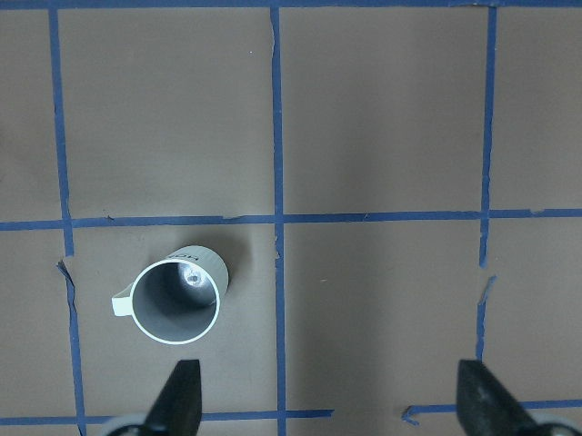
Query: Estimate, in the real 3D scene, the distance from the spot at pixel (329, 81) to the spot at pixel (568, 123).
(A) 21.6 inches
(B) 11.1 inches
Result: B
Query: Please report the distance between the lens and the spot at pixel (568, 123).
(A) 194.9 inches
(B) 89.8 inches
(C) 19.1 inches
(D) 41.4 inches
Result: C
Query: From the spot at pixel (253, 293), how far is the spot at pixel (243, 77)?
(A) 9.7 inches
(B) 14.8 inches
Result: A
Query: Please verify whether the lens is less than 30 inches from the spot at pixel (329, 81).
(A) Yes
(B) No
Result: A
Query: How far into the scene is the spot at pixel (253, 293), counting from the camera?
(A) 36.8 inches
(B) 19.5 inches
Result: B
Query: Can you tell how far the spot at pixel (152, 401) is from the camera?
(A) 19.9 inches
(B) 13.9 inches
Result: A
Query: distance camera the spot at pixel (543, 376)
(A) 3.9 inches
(B) 6.7 inches
(C) 11.7 inches
(D) 20.4 inches
Result: D
Query: the depth at the spot at pixel (243, 77)?
(A) 31.8 inches
(B) 6.2 inches
(C) 18.4 inches
(D) 10.7 inches
Result: C
